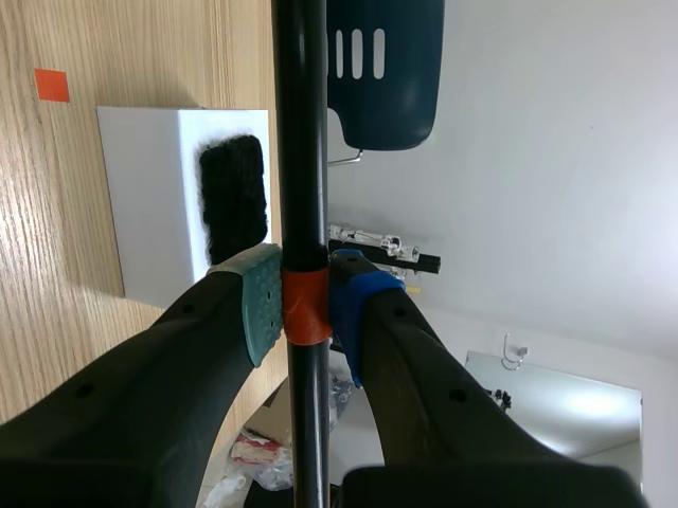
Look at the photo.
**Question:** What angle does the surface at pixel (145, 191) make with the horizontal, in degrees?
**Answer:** 89°.

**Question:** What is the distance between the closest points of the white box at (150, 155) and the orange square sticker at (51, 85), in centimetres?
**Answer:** 2.0 cm.

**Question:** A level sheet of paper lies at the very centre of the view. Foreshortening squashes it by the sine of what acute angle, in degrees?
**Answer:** 21°.

